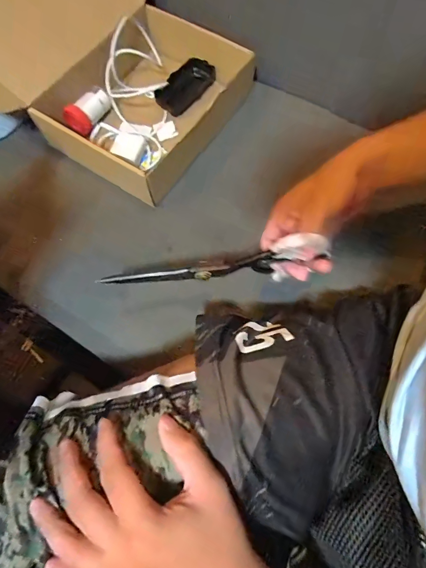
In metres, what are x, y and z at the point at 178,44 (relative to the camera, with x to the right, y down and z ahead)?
(-0.058, -0.402, 0.565)

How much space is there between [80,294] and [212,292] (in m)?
0.17

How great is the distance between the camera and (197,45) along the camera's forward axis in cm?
54.7

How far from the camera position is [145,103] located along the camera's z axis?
562 mm

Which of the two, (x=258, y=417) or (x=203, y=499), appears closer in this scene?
(x=203, y=499)

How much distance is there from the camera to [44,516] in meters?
0.24

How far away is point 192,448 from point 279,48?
671 millimetres

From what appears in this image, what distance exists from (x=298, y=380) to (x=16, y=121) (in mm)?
584

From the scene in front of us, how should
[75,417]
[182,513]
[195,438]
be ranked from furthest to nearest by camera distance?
[75,417] → [195,438] → [182,513]

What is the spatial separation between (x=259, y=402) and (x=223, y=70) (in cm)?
53.0

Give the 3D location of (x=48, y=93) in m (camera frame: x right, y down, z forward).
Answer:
(-0.244, -0.284, 0.502)

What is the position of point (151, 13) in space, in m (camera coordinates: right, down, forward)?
(-0.101, -0.447, 0.557)

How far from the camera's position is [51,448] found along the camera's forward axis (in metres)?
0.27

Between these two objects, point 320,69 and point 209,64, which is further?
point 320,69

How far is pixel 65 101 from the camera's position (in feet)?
1.69

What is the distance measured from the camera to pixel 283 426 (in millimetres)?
272

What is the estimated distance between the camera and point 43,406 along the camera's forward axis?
0.31m

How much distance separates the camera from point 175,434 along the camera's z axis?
254 millimetres

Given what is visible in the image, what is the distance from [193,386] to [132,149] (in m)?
0.37

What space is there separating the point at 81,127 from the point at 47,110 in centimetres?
5.2

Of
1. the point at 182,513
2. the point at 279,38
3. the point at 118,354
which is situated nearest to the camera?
the point at 182,513

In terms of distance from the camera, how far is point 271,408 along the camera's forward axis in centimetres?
27.8

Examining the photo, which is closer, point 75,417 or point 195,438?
point 195,438
